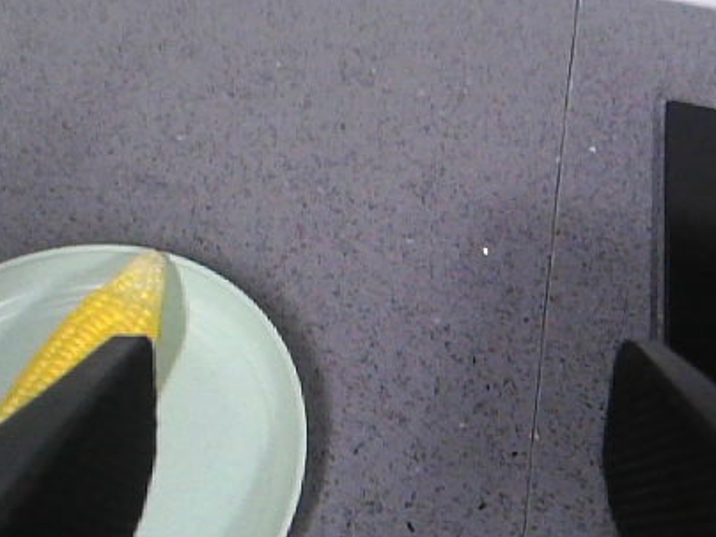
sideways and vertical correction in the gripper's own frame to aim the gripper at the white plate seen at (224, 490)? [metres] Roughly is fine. left: 0.06 m / down: 0.18 m
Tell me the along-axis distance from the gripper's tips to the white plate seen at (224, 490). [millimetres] roughly 192 mm
